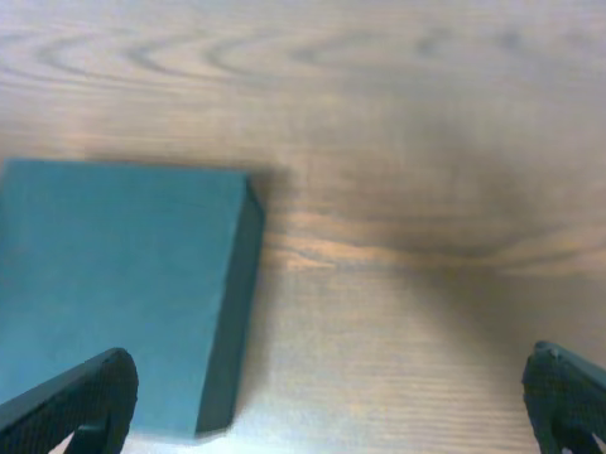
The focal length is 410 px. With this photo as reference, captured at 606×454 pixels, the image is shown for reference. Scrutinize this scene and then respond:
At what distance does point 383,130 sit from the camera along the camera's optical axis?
0.413 metres

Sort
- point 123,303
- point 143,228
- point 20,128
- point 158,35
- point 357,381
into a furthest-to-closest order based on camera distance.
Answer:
point 158,35 > point 20,128 > point 357,381 > point 143,228 > point 123,303

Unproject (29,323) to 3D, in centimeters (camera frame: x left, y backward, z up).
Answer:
(18.4, -28.3, -6.5)

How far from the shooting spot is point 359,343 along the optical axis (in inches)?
13.22

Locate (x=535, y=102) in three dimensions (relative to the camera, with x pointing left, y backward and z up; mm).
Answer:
(-240, -407, 128)

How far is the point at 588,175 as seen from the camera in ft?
1.215

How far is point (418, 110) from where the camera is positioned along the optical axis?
41.8 centimetres

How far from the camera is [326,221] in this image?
381mm

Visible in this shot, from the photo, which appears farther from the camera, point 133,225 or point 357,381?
point 357,381

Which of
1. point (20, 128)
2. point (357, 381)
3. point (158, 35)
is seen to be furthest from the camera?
point (158, 35)

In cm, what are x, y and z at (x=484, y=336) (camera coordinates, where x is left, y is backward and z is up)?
(-14.8, -32.7, -8.9)

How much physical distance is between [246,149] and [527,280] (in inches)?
11.41

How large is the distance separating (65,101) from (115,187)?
0.227 m

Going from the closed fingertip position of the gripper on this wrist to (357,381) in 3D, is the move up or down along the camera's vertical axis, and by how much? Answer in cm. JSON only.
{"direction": "down", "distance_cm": 8.9}

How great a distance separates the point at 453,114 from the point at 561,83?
121 mm

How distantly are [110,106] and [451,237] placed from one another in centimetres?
38.7

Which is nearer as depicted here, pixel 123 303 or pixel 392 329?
pixel 123 303

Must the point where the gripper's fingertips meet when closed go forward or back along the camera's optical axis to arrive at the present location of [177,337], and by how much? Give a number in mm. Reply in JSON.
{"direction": "forward", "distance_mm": 173}

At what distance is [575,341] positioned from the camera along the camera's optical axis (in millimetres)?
318

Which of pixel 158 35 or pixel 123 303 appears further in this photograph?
pixel 158 35

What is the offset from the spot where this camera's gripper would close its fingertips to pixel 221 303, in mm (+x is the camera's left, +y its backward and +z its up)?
(58, -180, -16)

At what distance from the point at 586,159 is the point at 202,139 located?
381 mm

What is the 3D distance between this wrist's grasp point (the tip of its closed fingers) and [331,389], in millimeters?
249

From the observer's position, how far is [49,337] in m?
0.278

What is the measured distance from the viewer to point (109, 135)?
44.5 centimetres

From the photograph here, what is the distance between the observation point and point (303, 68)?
1.496ft

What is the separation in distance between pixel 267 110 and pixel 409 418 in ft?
1.061
